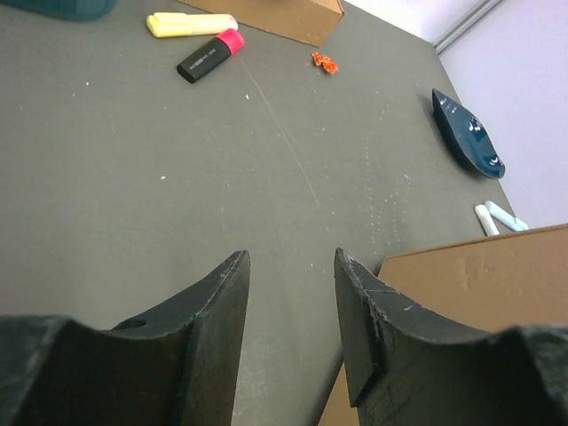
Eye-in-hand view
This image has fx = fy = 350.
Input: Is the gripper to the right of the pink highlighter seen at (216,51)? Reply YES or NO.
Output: YES.
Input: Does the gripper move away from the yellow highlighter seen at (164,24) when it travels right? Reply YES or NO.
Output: YES.
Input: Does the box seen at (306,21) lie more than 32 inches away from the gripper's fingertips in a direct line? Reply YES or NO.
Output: NO.
